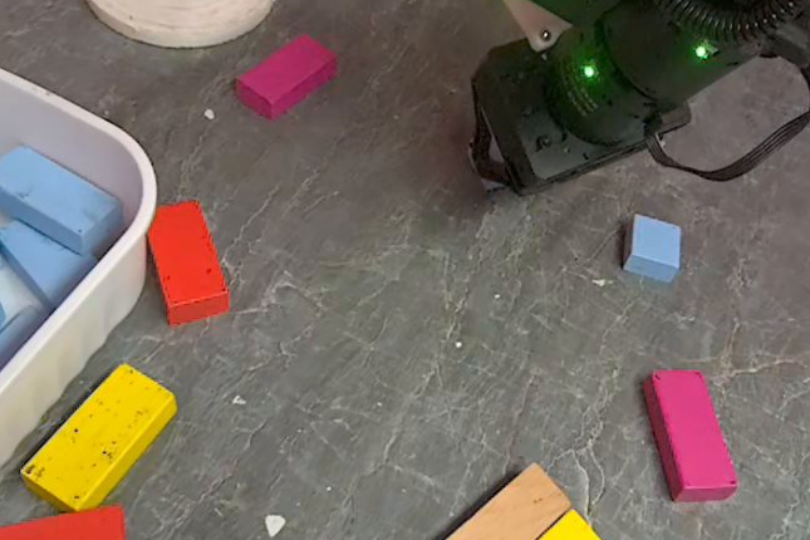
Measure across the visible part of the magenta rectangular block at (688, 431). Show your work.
Actual size ≈ 6.2 cm
Edge pixels: (672, 371), (708, 500)
Apparent size = √((708 - 672)² + (500 - 371)²) = 134 px
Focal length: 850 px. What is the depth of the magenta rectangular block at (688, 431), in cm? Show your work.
Depth = focal length · actual size / apparent size = 850 · 6.2 / 134 = 39.3 cm
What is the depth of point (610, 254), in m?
0.492
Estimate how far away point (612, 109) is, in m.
0.373
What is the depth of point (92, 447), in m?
0.358
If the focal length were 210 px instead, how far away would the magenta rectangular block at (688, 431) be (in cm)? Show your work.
Depth = focal length · actual size / apparent size = 210 · 6.2 / 134 = 9.7 cm
